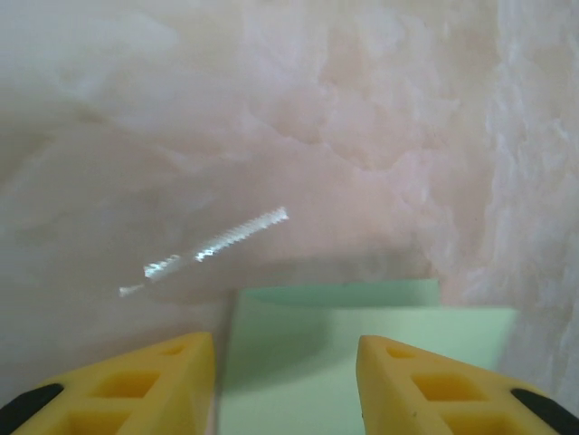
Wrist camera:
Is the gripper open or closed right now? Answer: The gripper is open, with a gap between its two fingers.
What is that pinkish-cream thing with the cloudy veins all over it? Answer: It is a smooth surface with a marble-like pattern.
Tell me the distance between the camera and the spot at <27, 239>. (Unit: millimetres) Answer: Seen from the camera, the spot at <27, 239> lies at a depth of 79 mm.
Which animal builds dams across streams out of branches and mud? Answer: Beavers build dams out of branches and mud.
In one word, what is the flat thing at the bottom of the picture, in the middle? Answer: Paper
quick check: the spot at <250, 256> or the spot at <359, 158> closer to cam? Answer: Depth-wise, of the spot at <250, 256> and the spot at <359, 158>, the nearer is the spot at <250, 256>.
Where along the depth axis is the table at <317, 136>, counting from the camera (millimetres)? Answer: The picture puts the table at <317, 136> at a depth of 120 mm.
